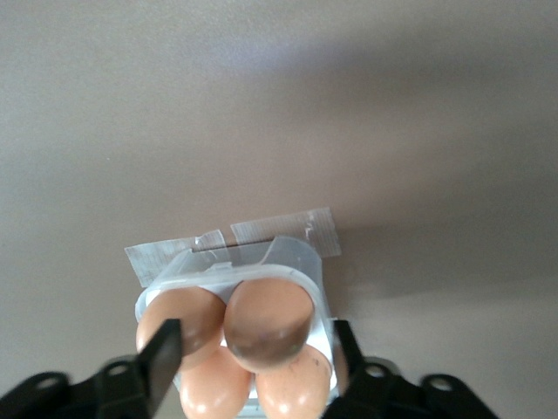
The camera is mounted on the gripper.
farther one between point [499, 42] and point [202, 370]: point [202, 370]
camera range to point [373, 184]: 6.6 inches
box position in the image: [300, 258]
pixel of the scale: not visible
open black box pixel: no open black box visible
